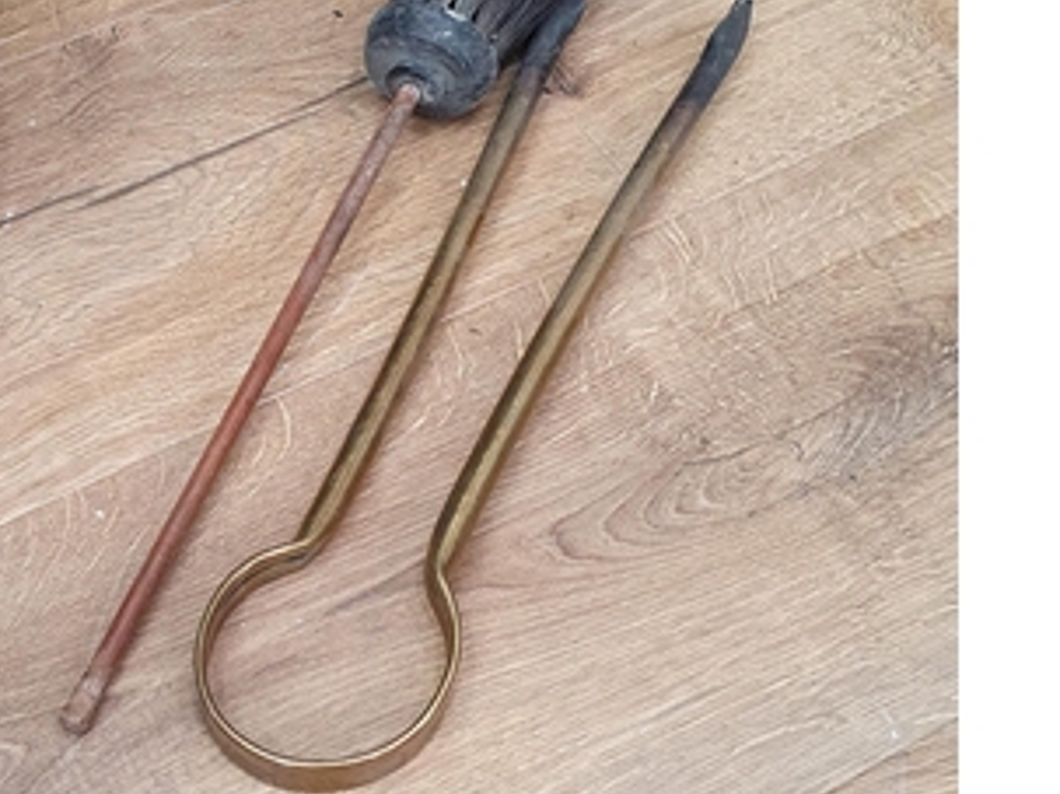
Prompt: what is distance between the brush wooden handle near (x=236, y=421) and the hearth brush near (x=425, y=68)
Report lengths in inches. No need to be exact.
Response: approximately 6 in

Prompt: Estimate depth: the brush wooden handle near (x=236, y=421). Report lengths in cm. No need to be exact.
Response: approximately 99 cm

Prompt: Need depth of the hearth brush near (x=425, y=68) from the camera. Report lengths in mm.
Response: approximately 1074 mm

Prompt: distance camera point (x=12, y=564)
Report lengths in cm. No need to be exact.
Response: approximately 98 cm

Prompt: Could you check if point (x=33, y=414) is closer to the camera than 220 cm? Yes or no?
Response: yes

